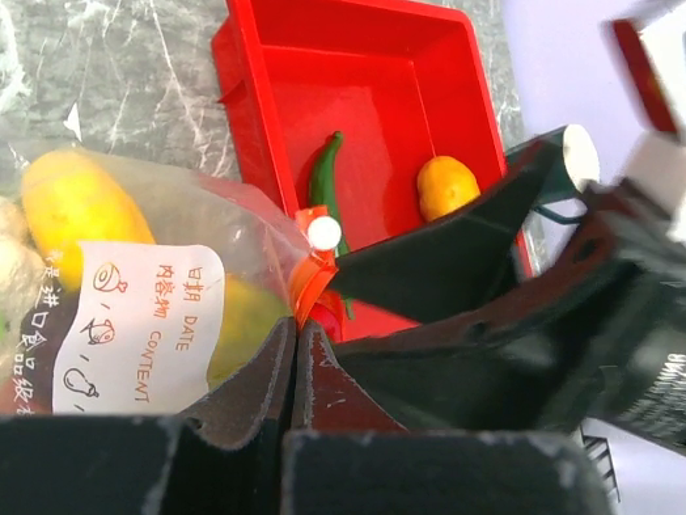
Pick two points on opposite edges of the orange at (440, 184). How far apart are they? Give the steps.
True size ≈ 5.9 cm
Endpoints: (419, 196), (470, 170)
Size in pixels = √((470 − 419)² + (196 − 170)²) = 57 px
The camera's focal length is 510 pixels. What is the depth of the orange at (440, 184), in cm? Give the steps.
Depth = focal length × true size / size in pixels = 510 × 5.9 / 57 = 52.8 cm
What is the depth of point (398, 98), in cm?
55.9
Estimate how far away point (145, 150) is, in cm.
38.5
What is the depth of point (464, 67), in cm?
53.7
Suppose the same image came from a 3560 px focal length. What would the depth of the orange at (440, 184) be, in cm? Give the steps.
Depth = focal length × true size / size in pixels = 3560 × 5.9 / 57 = 368.5 cm
